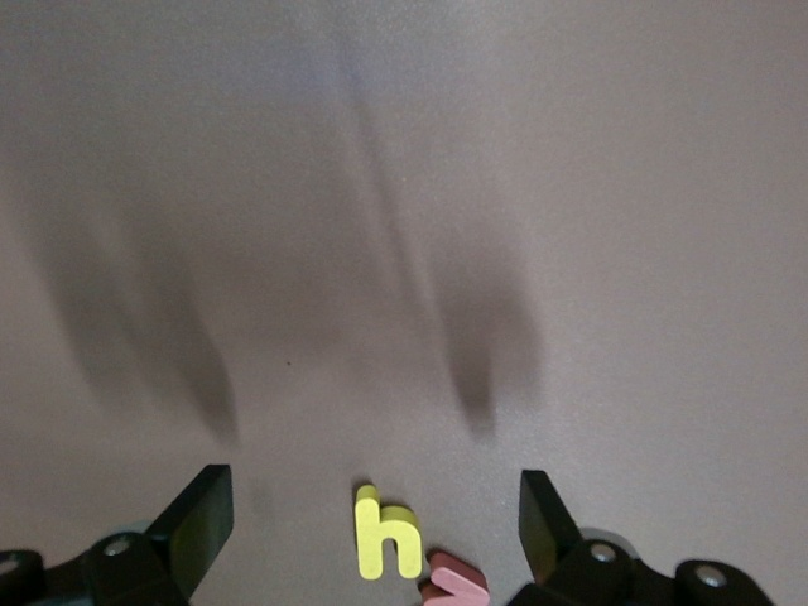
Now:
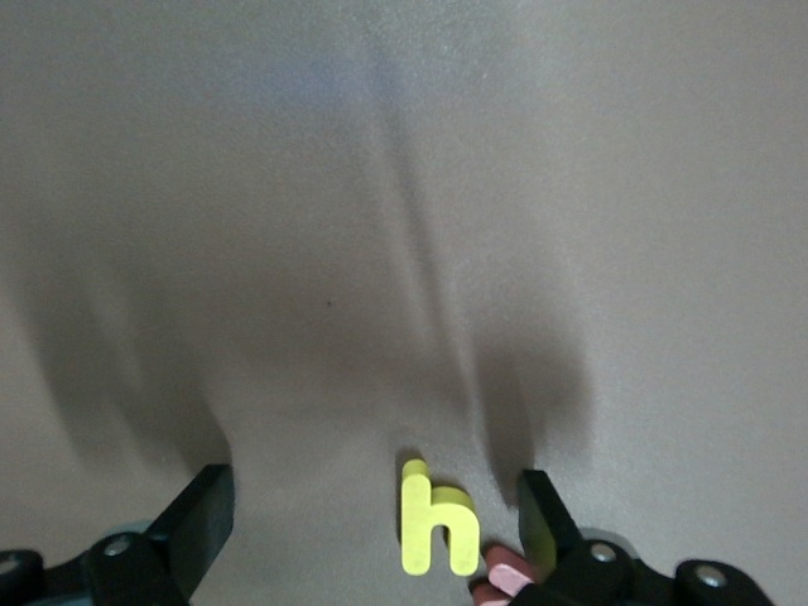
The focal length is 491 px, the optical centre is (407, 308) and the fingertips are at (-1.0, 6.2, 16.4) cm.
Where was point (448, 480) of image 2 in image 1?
[394, 500]
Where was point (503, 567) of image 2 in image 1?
[443, 570]
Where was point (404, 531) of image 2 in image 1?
[360, 544]
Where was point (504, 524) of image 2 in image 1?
[444, 534]
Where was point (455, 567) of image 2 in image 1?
[402, 572]
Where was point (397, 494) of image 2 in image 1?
[352, 514]
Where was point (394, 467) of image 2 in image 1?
[350, 492]
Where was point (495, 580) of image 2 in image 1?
[437, 580]
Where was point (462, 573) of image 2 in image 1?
[409, 576]
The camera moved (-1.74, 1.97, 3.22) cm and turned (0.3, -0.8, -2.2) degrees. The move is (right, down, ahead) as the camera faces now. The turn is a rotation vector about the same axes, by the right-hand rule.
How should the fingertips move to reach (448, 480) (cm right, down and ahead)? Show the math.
Same point in image 1: (394, 500)
Lens distortion: small
Without the rotation = (394, 500) rotated by (-0.3, 0.8, 2.2) degrees = (393, 502)
Parallax in x = 393 − 448 = -55 px
Pixels from centre = 393 − 407 = -14 px
Depth = (focal length × move right − pixels from centre × move ahead) ÷ parallax = (491 × (-1.74) − (-14) × 3.22) ÷ (-55) = (-854.34 − (-45.08)) ÷ (-55) = -809.26 ÷ (-55) = 14.7 cm
Right of the camera = (x − centre x) × depth ÷ focal length = (448 − 407) × 14.7 ÷ 491 = 1.2 cm
Down from the camera = (y − centre y) × depth ÷ focal length = (480 − 308) × 14.7 ÷ 491 = 5.1 cm
Offset = (right, down, depth) − fingertips = (1.2, 5.1, 14.7) − (-1.0, 6.2, 16.4) = (2.2, -1.1, -1.7) cm
Between the fingers? maybe
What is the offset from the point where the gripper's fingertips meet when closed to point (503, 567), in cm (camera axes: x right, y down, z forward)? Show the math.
Same point in image 1: (443, 570)
Lens distortion: small
Without the rotation = (443, 570) rotated by (-0.3, 0.8, 2.2) degrees = (440, 575)
Parallax in x = 440 − 503 = -63 px
Pixels from centre = 440 − 407 = 33 px
Depth = (focal length × move right − pixels from centre × move ahead) ÷ parallax = (491 × (-1.74) − 33 × 3.22) ÷ (-63) = (-854.34 − 106.26) ÷ (-63) = -960.6 ÷ (-63) = 15.2 cm
Right of the camera = (x − centre x) × depth ÷ focal length = (503 − 407) × 15.2 ÷ 491 = 3.0 cm
Down from the camera = (y − centre y) × depth ÷ focal length = (567 − 308) × 15.2 ÷ 491 = 8.0 cm
Offset = (right, down, depth) − fingertips = (3.0, 8.0, 15.2) − (-1.0, 6.2, 16.4) = (4.0, 1.8, -1.2) cm
Between the fingers? no
